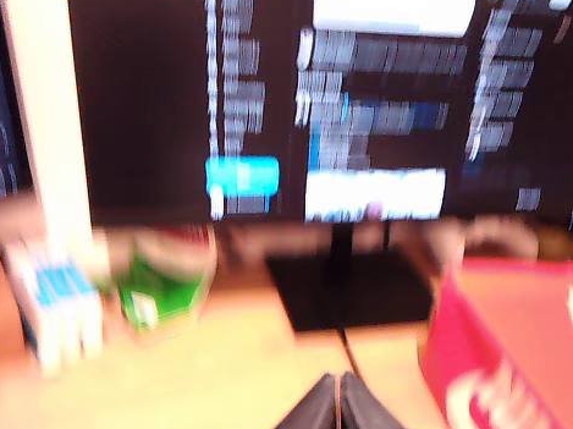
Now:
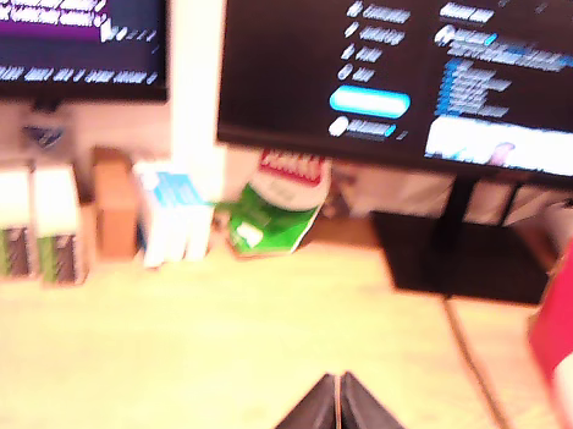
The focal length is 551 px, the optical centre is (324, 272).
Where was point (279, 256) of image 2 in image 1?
[179, 325]
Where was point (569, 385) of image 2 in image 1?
[458, 415]
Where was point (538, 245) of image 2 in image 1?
[421, 259]
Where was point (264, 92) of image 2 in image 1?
[134, 175]
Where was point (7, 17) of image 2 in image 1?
out of view
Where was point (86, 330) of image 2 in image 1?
out of view
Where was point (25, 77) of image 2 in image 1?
out of view
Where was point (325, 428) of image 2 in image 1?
on the gripper
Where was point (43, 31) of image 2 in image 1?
out of view
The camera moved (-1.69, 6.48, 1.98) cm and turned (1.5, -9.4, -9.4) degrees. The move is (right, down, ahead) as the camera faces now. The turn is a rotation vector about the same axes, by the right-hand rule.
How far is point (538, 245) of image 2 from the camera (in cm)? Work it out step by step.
Same point in image 1: (421, 259)
Lens distortion: small
Without the rotation = (421, 259) rotated by (-1.5, 9.4, 9.4) degrees = (517, 297)
Parallax in y = 297 - 245 = 52 px
Pixels from centre = 297 - 272 = 25 px
Depth = (focal length × move down - pixels from centre × move ahead) / parallax = (551 × 6.48 - 25 × 1.98) / 52 = (3570.48 - 49.5) / 52 = 3520.98 / 52 = 67.7 cm
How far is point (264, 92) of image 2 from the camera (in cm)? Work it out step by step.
Same point in image 1: (134, 175)
Lens distortion: small
Without the rotation = (134, 175) rotated by (-1.5, 9.4, 9.4) degrees = (247, 172)
Parallax in y = 172 - 92 = 80 px
Pixels from centre = 172 - 272 = -100 px
Depth = (focal length × move down - pixels from centre × move ahead) / parallax = (551 × 6.48 - (-100) × 1.98) / 80 = (3570.48 - (-198)) / 80 = 3768.48 / 80 = 47.1 cm
